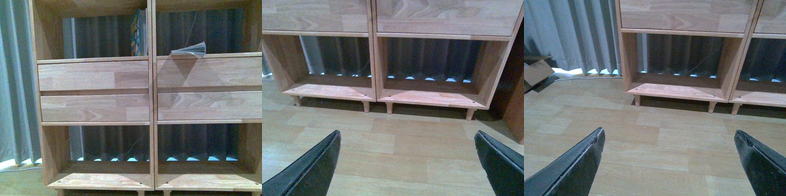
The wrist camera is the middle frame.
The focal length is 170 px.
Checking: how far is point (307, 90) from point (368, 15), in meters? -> 0.628 m.
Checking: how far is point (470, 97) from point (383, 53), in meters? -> 0.565 m.
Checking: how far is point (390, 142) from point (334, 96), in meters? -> 0.432 m.
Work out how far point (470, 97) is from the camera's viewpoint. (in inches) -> 37.8 in.
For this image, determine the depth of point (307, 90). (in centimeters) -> 103.6 cm.
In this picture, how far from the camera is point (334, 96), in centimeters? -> 97.9 cm.
